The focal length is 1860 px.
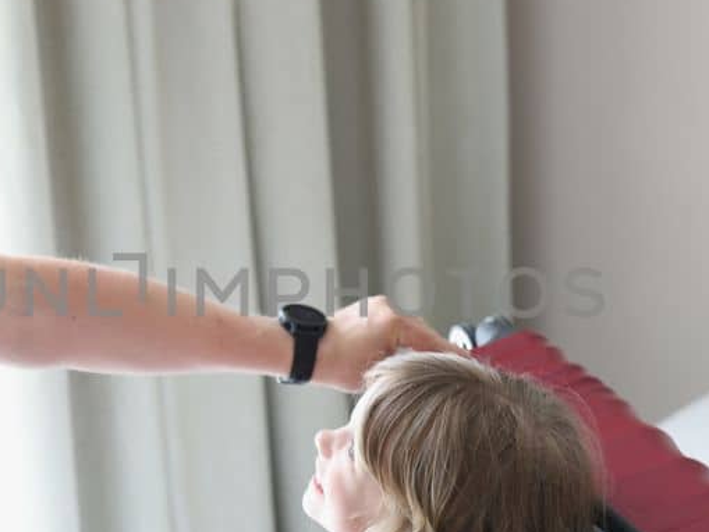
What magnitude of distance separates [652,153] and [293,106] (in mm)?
761

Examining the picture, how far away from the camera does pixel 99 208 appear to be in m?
2.43

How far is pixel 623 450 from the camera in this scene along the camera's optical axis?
58.2 inches

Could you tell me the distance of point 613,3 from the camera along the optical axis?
10.1ft

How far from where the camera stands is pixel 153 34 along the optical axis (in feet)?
7.87

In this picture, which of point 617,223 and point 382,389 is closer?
point 382,389

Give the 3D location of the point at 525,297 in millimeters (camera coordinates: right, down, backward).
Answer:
(304, 56, -3329)

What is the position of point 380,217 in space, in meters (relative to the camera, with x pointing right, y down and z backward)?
(0.04, -0.08, -2.93)

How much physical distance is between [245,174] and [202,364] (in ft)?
2.80

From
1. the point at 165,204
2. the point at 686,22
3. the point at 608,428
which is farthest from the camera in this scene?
the point at 686,22

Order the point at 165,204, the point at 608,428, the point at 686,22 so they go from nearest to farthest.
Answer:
the point at 608,428 < the point at 165,204 < the point at 686,22

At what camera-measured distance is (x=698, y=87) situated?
3034mm

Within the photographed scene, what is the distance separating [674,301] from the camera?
3.19m

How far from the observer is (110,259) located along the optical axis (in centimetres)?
245

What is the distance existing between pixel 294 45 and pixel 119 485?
66 cm

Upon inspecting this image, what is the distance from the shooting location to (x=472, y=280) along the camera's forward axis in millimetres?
3194

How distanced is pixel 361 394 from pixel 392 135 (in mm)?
1232

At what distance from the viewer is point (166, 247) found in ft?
8.25

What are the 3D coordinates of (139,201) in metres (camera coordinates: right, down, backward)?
(-0.28, -0.08, -2.43)

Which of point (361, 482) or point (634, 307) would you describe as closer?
point (361, 482)

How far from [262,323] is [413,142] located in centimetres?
115

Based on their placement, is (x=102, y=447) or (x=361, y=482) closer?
(x=361, y=482)

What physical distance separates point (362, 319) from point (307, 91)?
3.07 feet
